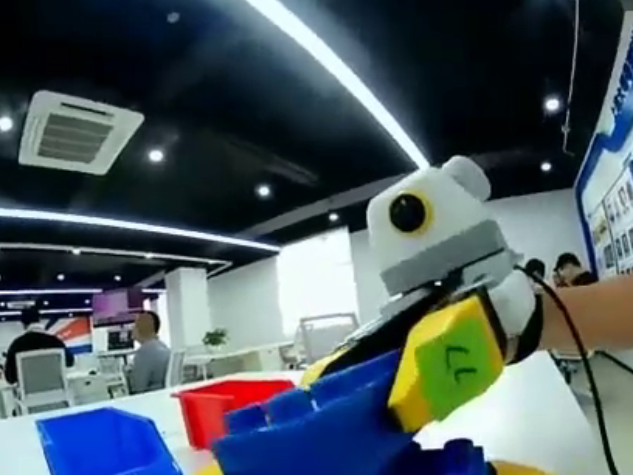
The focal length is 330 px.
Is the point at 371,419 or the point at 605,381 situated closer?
the point at 371,419

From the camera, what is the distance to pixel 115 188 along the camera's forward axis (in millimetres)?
3372

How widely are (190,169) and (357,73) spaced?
7.190ft

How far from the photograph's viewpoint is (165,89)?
7.475 feet

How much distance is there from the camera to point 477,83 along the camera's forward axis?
256.3 centimetres

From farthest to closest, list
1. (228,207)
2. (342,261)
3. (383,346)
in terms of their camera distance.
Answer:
(342,261) > (228,207) > (383,346)

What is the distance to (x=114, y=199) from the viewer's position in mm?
3568

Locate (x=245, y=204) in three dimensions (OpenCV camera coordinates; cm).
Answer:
(-101.0, -50.2, 463.6)

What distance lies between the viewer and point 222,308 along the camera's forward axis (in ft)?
20.023

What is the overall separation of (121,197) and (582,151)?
585.3cm

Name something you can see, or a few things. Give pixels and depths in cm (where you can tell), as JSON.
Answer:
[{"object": "red bin", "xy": [231, 407]}, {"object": "blue bin", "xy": [109, 464], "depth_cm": 25.3}]

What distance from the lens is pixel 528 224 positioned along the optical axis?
4150 mm

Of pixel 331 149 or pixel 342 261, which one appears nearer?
pixel 331 149

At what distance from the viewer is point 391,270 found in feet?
0.638

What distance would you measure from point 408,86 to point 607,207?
8.198ft

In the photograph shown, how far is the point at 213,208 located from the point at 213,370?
227.1 cm

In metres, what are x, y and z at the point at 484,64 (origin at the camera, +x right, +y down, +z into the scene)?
(1.340, -1.608, 2.306)

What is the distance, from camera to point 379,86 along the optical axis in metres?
2.676
